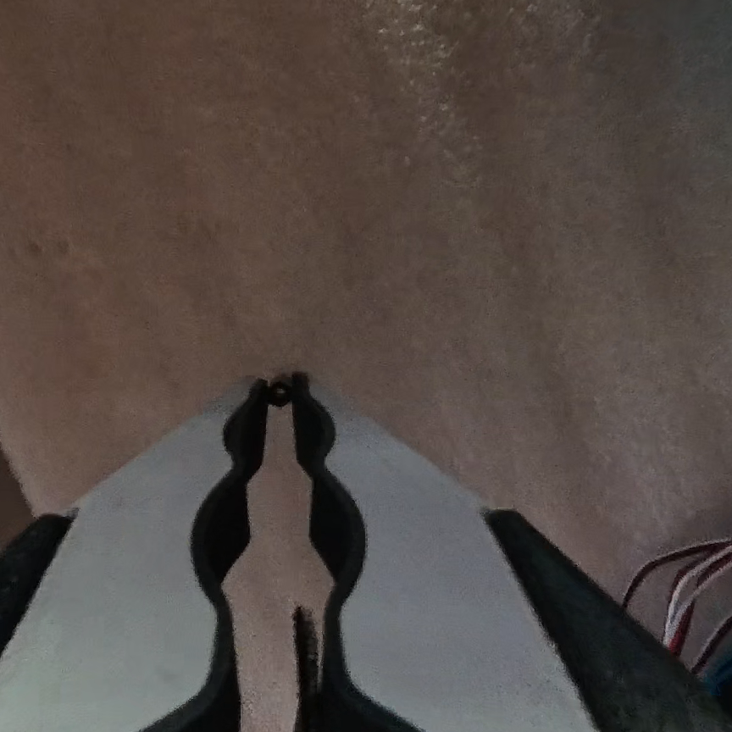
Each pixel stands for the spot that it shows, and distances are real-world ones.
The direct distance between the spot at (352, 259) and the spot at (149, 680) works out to 11.4 cm.
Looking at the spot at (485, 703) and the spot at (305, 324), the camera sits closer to the spot at (485, 703).
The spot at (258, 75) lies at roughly 15.8 cm from the camera.
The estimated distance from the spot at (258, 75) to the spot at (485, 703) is 13.8 cm.
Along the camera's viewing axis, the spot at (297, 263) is 16.2 cm out.
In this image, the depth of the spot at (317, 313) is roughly 16.4 cm.
